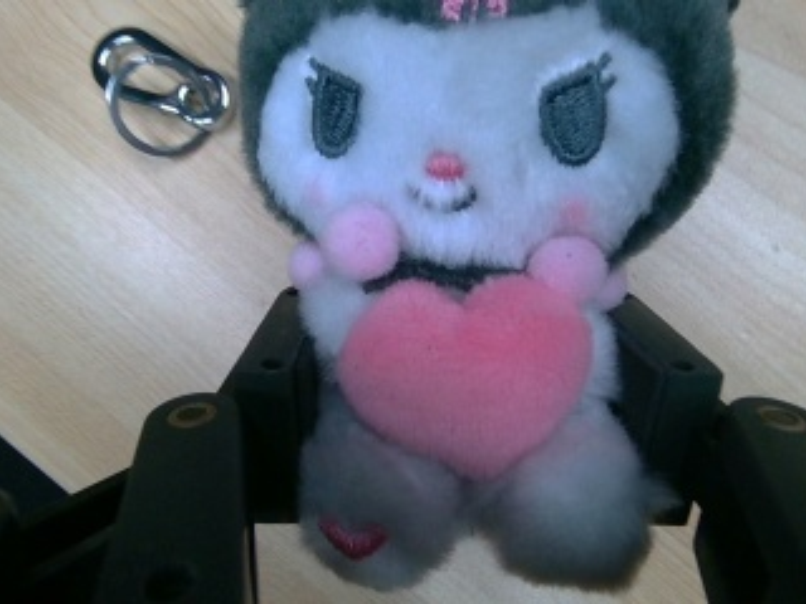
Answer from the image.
Q: Compared to the small plush toy, does the silver carabiner lie to the left or the right in this wrist-camera image?
A: left
Q: Does the silver carabiner have a width below 8 cm?
A: yep
Q: Would the robot find the pink heart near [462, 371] too wide for its fingers, which open to 1 cm?
A: yep
Q: If the silver carabiner were pushed to the pink heart, would it move closer to the viewer or farther from the viewer?
A: closer
Q: Depth relative to the camera, the small plush toy vs the silver carabiner: closer or farther?
A: closer
Q: Consider the silver carabiner. Is the pink heart to its right or its left in the image?
A: right
Q: Take the small plush toy as the reference point: in the frame, is the pink heart up or down from it?
A: down
